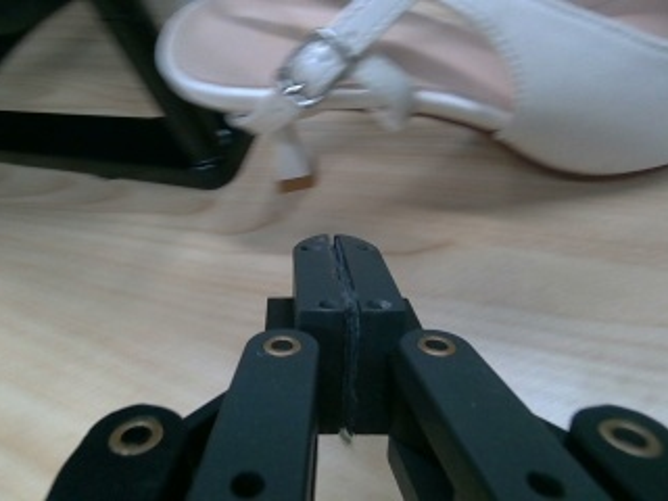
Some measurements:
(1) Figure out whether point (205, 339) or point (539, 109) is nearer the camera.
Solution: point (539, 109)
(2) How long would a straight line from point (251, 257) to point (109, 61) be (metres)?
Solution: 0.189
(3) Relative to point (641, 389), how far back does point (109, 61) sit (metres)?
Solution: 0.146
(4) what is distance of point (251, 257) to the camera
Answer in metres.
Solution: 0.171
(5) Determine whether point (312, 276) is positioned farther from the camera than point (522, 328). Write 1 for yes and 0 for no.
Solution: 0
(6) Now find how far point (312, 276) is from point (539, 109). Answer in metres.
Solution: 0.085
